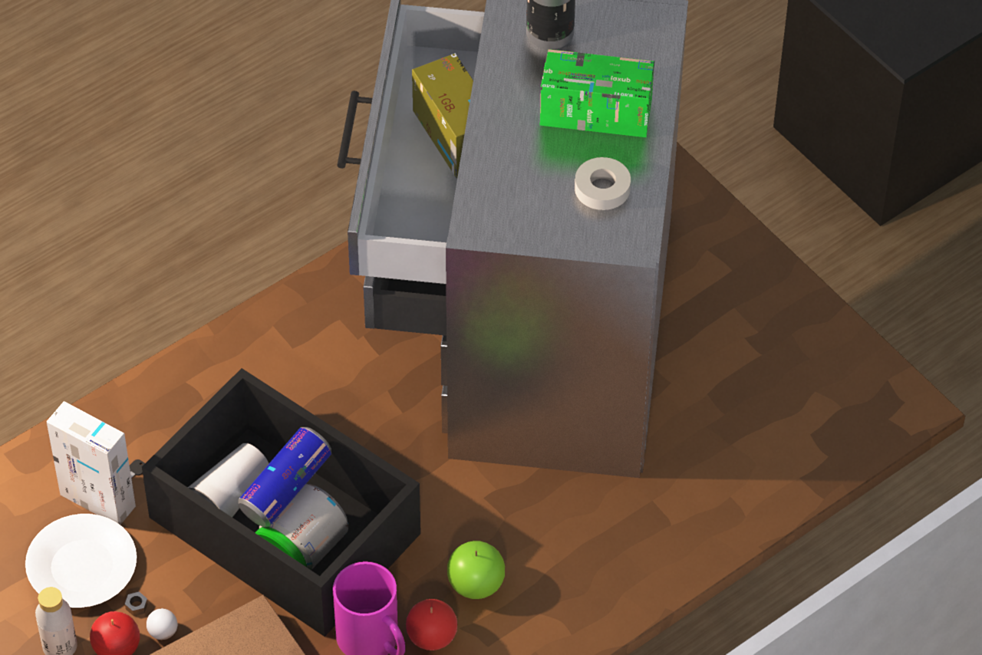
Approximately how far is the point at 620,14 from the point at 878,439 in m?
0.68

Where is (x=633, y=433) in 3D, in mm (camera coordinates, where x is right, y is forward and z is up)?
(187, 4152, -139)

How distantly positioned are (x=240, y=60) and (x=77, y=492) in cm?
155.9

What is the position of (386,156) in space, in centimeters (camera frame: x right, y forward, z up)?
(-13.6, 409.9, 22.2)

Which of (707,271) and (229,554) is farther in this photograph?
(707,271)

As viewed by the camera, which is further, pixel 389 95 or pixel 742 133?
pixel 742 133

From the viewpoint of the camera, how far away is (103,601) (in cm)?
409.3

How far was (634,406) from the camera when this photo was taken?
4102 millimetres

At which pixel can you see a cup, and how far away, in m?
[231,478], 4.148 m

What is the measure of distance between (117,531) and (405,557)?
0.38 meters

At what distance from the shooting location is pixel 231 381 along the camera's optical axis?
4177 mm

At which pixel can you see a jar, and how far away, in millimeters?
(308,526), 4080 millimeters

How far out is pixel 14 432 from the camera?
509.3 cm

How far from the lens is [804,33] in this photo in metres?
5.23

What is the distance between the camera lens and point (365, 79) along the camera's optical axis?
5546mm

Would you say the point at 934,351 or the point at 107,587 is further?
the point at 934,351

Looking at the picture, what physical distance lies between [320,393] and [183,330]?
3.108 ft

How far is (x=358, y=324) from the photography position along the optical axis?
4384 millimetres

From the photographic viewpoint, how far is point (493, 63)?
13.330ft
